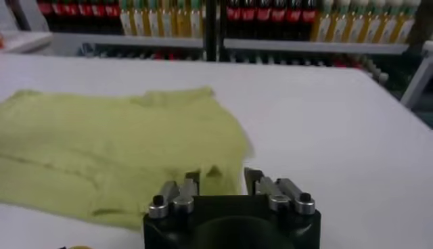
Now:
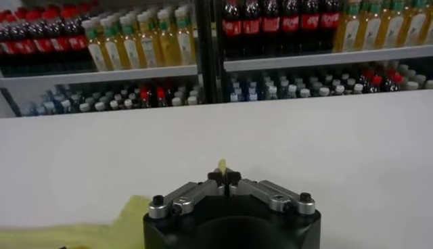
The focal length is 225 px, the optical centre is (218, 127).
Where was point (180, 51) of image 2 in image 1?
[191, 27]
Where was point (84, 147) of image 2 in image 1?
[133, 76]
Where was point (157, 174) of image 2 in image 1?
[174, 89]
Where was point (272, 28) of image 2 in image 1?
[263, 17]
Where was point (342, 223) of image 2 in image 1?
[253, 111]
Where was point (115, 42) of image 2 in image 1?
[141, 14]
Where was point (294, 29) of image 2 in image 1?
[280, 20]
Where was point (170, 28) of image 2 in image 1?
[185, 7]
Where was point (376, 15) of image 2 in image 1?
[344, 16]
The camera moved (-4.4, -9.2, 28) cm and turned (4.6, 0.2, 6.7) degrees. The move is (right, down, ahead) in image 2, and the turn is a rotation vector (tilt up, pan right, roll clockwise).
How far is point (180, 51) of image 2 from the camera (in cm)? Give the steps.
Same point in image 1: (191, 27)
Lens distortion: small
Without the rotation = (191, 27) rotated by (-4.6, -0.2, -6.7) degrees = (181, 52)
Disparity in x = 181 - 180 = 1 px, too small to triangulate
Depth by eye ≈ 88.1 cm
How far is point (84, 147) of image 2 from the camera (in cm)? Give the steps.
Same point in image 1: (133, 76)
Lens distortion: small
Without the rotation = (133, 76) rotated by (-4.6, -0.2, -6.7) degrees = (129, 105)
Disparity in x = 129 - 84 = 45 px
Pixels from centre = 129 - 218 = -89 px
Depth = (focal length × move right - pixels from centre × move ahead) / disparity = (225 × (-4.4) - (-89) × 28) / 45 = (-990 - (-2492)) / 45 = 1502 / 45 = 33.4 cm
